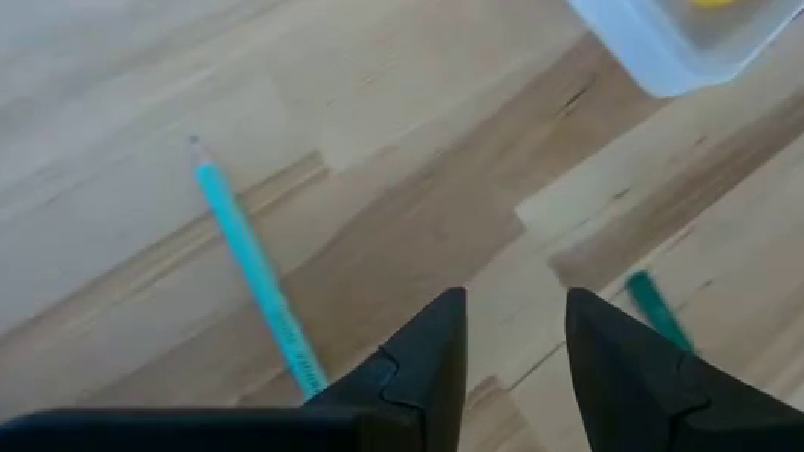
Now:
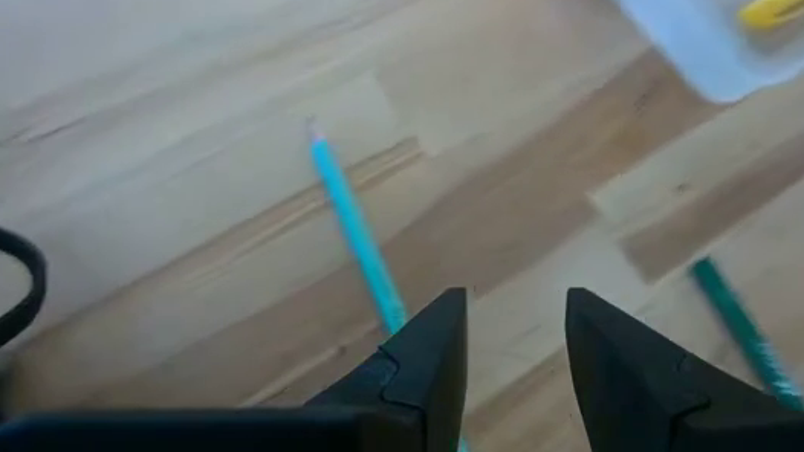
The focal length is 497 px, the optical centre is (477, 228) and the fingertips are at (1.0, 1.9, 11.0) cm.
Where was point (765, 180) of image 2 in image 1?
[710, 180]
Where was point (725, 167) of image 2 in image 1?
[666, 168]
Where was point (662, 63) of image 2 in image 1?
[600, 50]
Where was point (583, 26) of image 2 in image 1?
[511, 9]
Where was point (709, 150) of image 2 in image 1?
[650, 150]
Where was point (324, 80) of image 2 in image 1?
[210, 88]
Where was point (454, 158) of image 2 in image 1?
[364, 174]
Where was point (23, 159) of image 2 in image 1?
out of view
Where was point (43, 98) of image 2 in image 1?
out of view
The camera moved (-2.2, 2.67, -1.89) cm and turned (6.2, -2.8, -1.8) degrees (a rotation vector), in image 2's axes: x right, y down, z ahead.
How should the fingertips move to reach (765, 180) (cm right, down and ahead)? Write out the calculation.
Match in image 1: (710, 180)
Lens distortion: small
Corrected for the turn = (710, 180) rotated by (-6.2, 2.8, 1.8) degrees = (740, 241)
Disparity in y = 241 - 180 = 61 px
Pixels from centre = 241 - 228 = 13 px
Depth = (focal length * move down - pixels from centre * move ahead) / disparity = (497 * 2.67 - 13 * (-1.89)) / 61 = (1326.99 - (-24.57)) / 61 = 1351.56 / 61 = 22.2 cm
Right of the camera = (x - centre x) * depth / focal length = (765 - 477) * 22.2 / 497 = 12.9 cm
Down from the camera = (y - centre y) * depth / focal length = (180 - 228) * 22.2 / 497 = -2.1 cm
Offset = (right, down, depth) - fingertips = (12.9, -2.1, 22.2) - (1.0, 1.9, 11.0) = (11.9, -4.0, 11.2) cm
Is that point where the fingertips would close? no
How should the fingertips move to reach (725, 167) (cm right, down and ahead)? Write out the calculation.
Match in image 1: (666, 168)
Lens distortion: small
Corrected for the turn = (666, 168) rotated by (-6.2, 2.8, 1.8) degrees = (694, 228)
Disparity in y = 228 - 167 = 61 px
Pixels from centre = 228 - 228 = 0 px
Depth = (focal length * move down - pixels from centre * move ahead) / disparity = (497 * 2.67 - 0 * (-1.89)) / 61 = (1326.99 - 0) / 61 = 1326.99 / 61 = 21.8 cm
Right of the camera = (x - centre x) * depth / focal length = (725 - 477) * 21.8 / 497 = 10.9 cm
Down from the camera = (y - centre y) * depth / focal length = (167 - 228) * 21.8 / 497 = -2.7 cm
Offset = (right, down, depth) - fingertips = (10.9, -2.7, 21.8) - (1.0, 1.9, 11.0) = (9.9, -4.6, 10.8) cm
Is that point where the fingertips would close? no
